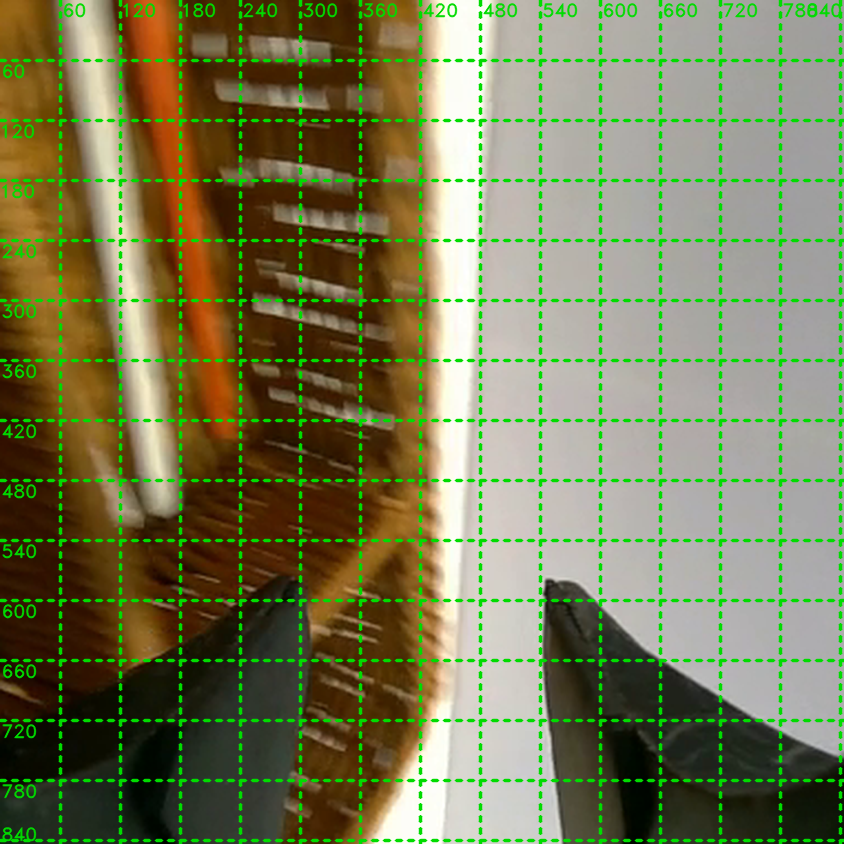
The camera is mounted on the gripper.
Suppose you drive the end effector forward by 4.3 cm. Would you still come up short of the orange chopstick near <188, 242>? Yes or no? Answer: Yes.
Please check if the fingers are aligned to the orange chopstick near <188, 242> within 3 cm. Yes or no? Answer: No.
